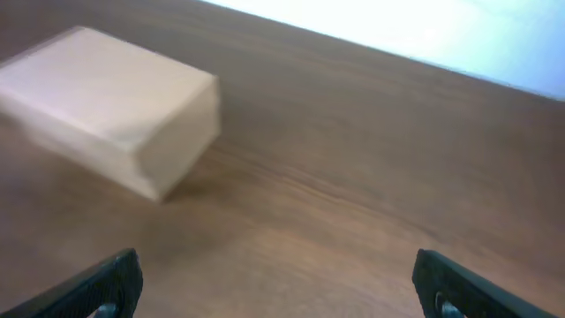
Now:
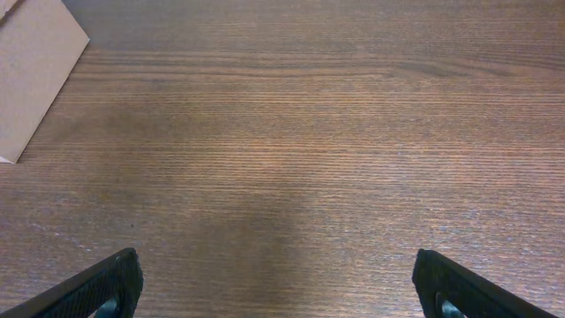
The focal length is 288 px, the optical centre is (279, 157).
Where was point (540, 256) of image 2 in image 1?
out of view
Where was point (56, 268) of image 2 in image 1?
[168, 280]
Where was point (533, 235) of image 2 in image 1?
out of view
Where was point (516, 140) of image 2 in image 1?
hidden
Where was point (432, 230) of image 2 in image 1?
out of view
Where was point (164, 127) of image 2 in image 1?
[250, 209]
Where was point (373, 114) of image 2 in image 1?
[383, 247]
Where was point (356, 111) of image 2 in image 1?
[372, 242]
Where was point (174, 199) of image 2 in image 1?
[246, 260]
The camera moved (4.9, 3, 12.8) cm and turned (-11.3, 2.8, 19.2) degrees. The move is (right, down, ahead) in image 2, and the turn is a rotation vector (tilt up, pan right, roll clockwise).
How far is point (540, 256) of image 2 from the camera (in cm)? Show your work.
In image 1: out of view, so can't triangulate
Depth by eye ≈ 16.9 cm
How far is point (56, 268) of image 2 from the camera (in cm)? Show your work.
In image 1: (168, 280)
Lens distortion: small
Corrected for the turn = (168, 280) rotated by (11.3, -2.8, -19.2) degrees = (196, 249)
Disparity in x = 196 - 56 = 140 px
Pixels from centre = 196 - 279 = -83 px
Depth = (focal length × move right - pixels from centre × move ahead) / disparity = (288 × 4.9 - (-83) × 12.8) / 140 = (1411.2 - (-1062.4)) / 140 = 2473.6 / 140 = 17.7 cm
